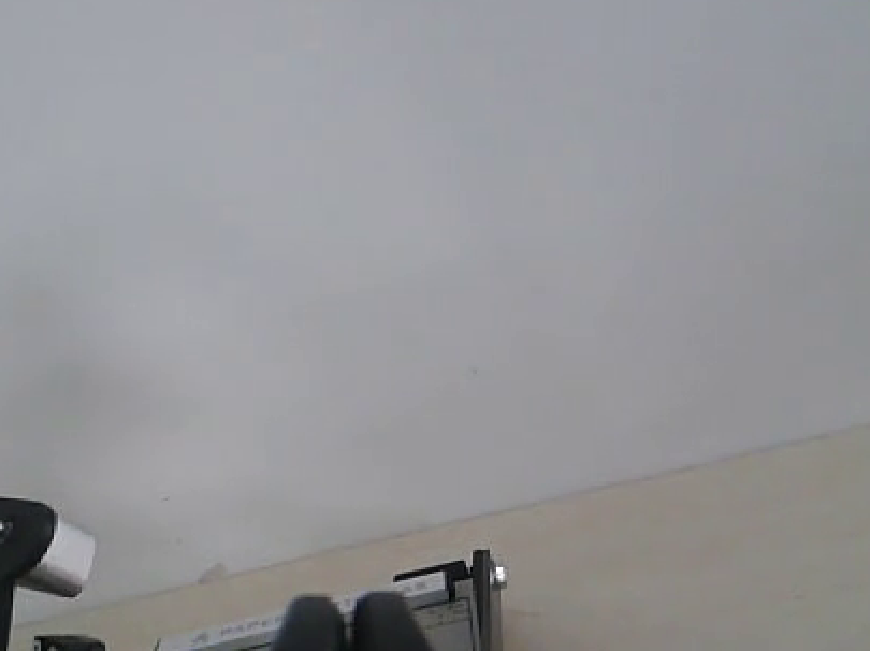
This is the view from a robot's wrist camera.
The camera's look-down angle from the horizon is 17°.
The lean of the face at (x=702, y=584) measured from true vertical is 90°.
